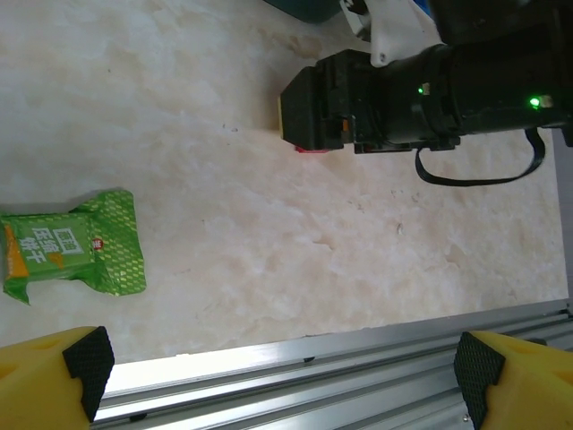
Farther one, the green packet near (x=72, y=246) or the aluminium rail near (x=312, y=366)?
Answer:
The aluminium rail
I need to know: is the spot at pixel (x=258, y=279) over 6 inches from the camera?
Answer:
Yes
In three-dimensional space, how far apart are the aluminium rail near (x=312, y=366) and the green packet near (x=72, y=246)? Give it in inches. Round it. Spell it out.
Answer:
Nine inches
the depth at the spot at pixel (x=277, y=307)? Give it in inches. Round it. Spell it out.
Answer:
Twelve inches
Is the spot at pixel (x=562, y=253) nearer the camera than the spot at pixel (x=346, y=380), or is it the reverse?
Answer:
The spot at pixel (x=346, y=380)
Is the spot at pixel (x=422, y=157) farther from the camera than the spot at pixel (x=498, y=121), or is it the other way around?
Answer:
The spot at pixel (x=422, y=157)
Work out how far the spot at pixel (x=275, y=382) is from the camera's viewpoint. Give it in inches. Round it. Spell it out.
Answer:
Twelve inches
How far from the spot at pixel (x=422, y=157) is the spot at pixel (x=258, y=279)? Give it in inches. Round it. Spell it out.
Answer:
Eleven inches
